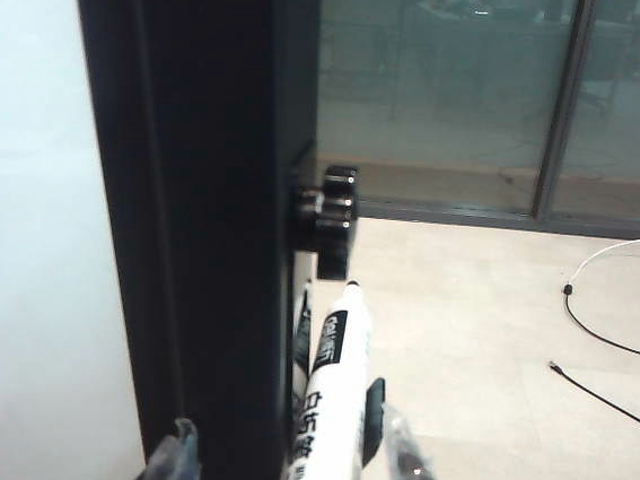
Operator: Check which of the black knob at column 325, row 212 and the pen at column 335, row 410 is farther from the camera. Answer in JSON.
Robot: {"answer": "pen"}
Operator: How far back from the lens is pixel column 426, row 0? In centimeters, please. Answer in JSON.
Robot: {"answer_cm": 179.5}
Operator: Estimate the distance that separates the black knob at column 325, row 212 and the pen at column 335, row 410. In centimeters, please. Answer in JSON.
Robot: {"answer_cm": 5.0}
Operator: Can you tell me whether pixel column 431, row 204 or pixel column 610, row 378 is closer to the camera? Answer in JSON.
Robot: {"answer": "pixel column 610, row 378"}
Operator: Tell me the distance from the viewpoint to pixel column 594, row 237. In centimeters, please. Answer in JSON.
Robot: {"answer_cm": 213.9}
